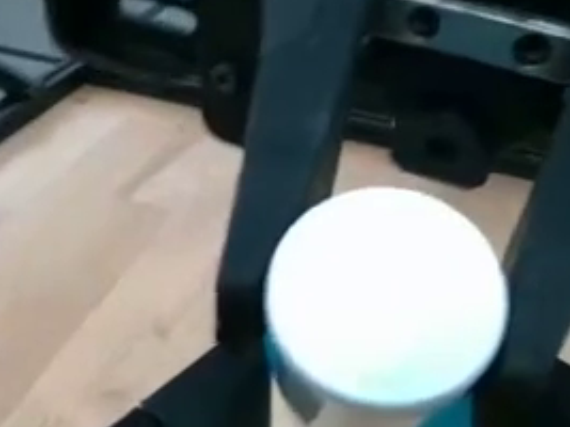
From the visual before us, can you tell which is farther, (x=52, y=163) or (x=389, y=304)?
(x=52, y=163)

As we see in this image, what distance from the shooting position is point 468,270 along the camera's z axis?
2.75 inches

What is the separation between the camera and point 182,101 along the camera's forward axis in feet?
1.992

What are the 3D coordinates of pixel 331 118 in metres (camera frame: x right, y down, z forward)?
(0.006, -0.012, 0.086)

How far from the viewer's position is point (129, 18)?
15.4 cm

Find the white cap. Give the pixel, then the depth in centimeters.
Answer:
(314, 366), 6.4 centimeters

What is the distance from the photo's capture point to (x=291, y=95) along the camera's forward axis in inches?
3.41

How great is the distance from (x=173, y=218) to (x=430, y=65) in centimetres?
35.1

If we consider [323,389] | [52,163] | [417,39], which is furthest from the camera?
[52,163]

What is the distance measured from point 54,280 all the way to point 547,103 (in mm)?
335

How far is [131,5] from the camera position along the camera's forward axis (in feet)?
0.503

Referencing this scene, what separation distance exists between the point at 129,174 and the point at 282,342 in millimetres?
458

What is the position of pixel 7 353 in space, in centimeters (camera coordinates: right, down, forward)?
(-14.2, 7.2, 35.5)

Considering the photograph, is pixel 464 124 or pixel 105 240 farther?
pixel 105 240

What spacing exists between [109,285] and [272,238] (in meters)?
0.347

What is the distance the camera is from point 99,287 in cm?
40.4

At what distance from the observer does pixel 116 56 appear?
157 millimetres

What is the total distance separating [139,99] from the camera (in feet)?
1.997
